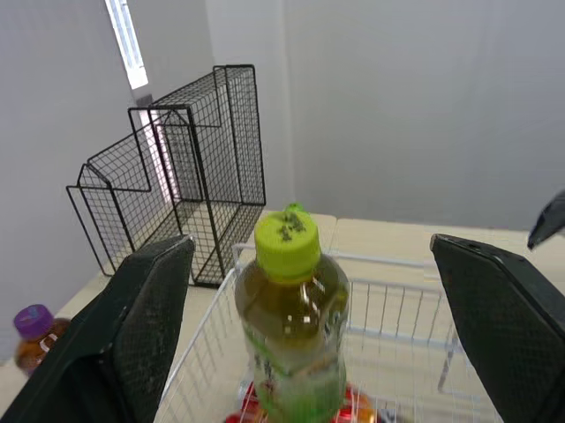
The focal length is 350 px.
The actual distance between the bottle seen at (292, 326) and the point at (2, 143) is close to 65 cm.
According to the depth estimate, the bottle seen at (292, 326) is 17 cm from the camera.
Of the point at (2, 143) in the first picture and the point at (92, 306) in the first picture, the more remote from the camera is the point at (2, 143) in the first picture.
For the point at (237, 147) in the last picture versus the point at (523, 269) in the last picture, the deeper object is the point at (237, 147) in the last picture.
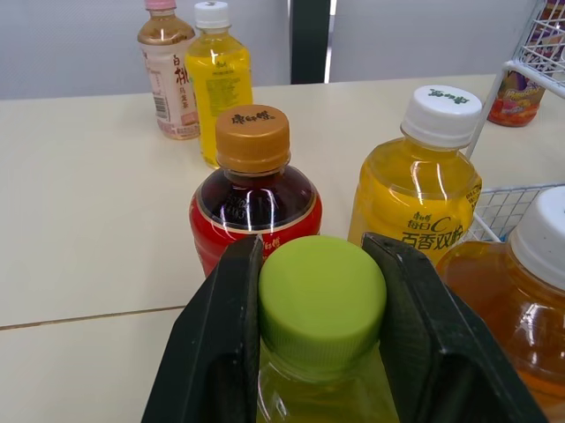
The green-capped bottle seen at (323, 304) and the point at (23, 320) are 25 cm apart.
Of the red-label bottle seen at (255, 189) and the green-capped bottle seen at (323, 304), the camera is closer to the green-capped bottle.
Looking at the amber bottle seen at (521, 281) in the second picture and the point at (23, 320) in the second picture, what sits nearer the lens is the amber bottle seen at (521, 281) in the second picture.
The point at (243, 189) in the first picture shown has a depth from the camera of 80 cm.
